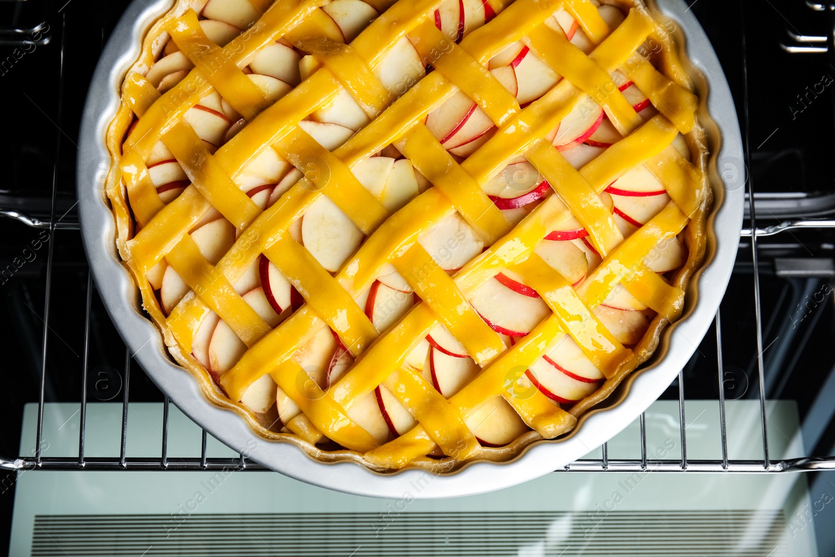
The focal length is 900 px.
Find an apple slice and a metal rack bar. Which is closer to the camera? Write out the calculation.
Apple slice: at (329, 234), depth ≈ 38.6 cm
Metal rack bar: at (52, 246), depth ≈ 45.9 cm
Depths: 38.6 < 45.9
Closer: apple slice
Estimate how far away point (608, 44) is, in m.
0.40
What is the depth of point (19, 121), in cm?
55.0
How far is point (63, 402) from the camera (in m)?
0.54
